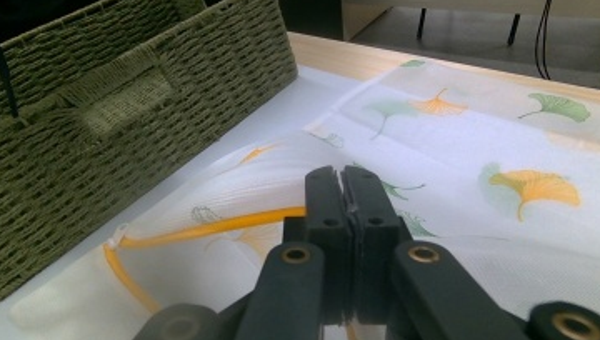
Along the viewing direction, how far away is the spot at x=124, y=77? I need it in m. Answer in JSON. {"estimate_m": 0.32}
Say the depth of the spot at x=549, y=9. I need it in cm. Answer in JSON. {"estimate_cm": 118}
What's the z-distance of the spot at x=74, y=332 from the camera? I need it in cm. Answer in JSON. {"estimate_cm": 26}
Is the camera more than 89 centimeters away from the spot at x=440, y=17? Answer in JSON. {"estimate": true}
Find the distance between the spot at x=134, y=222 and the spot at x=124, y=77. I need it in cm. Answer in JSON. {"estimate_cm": 13}
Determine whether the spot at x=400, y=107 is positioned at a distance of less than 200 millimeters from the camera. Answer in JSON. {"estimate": false}
